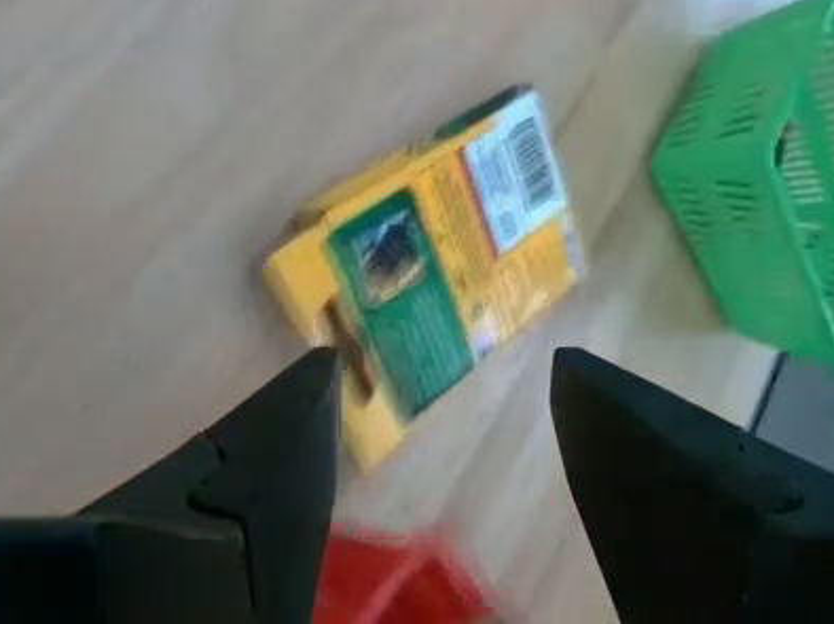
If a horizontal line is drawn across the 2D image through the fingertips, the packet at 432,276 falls above it.
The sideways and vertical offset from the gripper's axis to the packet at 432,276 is 0.003 m right and 0.020 m down.
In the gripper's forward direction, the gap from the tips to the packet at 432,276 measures 0.089 m.
